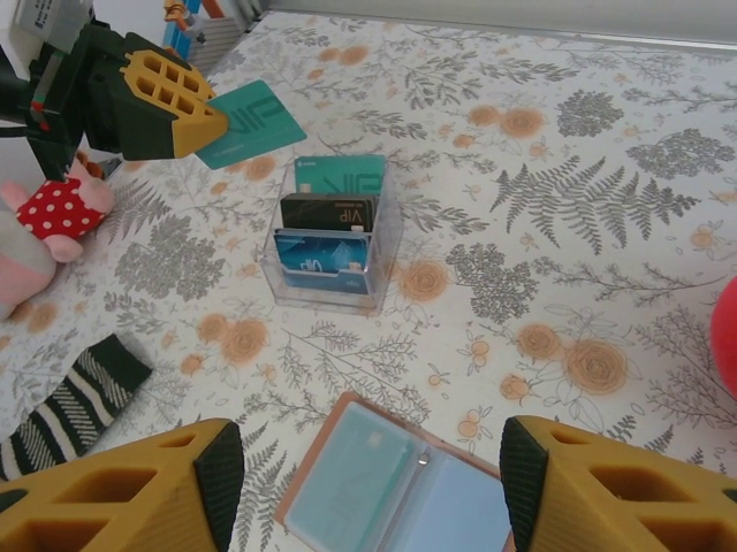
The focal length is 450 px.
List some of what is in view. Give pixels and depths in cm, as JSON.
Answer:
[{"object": "teal card", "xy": [251, 121], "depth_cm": 30.0}]

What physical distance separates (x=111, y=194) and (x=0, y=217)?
11.6 cm

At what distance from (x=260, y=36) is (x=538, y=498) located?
30.25 inches

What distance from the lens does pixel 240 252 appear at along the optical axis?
18.81 inches

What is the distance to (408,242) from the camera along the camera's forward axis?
0.418 m

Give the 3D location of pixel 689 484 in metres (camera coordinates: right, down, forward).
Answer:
(0.045, 0.030, 0.064)

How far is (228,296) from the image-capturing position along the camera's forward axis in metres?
0.452

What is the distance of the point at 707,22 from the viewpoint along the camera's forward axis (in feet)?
1.480

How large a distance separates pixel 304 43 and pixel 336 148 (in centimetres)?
24.1

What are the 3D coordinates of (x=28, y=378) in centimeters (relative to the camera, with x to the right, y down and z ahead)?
(-36.5, 11.1, 48.0)

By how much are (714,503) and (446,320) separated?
0.308 metres

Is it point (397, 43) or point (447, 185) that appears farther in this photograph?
point (397, 43)

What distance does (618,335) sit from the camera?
321 mm

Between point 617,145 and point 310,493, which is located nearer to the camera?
point 310,493

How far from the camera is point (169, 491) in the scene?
64 mm

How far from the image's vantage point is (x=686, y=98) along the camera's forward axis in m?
0.402

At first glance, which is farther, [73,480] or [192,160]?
[192,160]

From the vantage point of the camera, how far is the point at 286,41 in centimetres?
66.6
